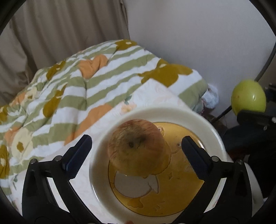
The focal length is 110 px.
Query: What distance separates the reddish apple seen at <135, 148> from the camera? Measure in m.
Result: around 0.101 m
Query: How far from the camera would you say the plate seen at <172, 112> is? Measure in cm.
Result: around 16.6 cm
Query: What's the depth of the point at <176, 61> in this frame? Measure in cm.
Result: around 71.9 cm
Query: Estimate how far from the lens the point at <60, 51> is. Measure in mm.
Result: around 807 mm
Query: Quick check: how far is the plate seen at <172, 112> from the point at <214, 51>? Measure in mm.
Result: around 539 mm
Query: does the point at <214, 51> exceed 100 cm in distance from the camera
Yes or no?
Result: no
